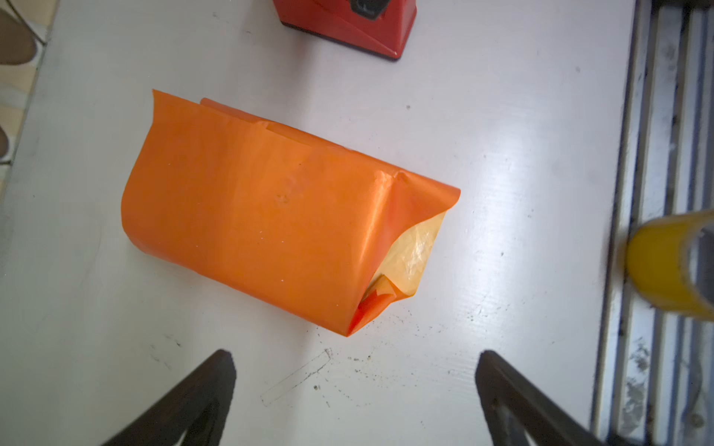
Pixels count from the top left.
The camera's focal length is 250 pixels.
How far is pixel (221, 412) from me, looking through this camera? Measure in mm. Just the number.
86
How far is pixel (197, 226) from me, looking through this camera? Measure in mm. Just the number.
211
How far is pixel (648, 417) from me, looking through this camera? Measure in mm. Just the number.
231
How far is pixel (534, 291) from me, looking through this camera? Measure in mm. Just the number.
252
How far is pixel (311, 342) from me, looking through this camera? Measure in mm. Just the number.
265
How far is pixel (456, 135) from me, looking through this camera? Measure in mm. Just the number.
274
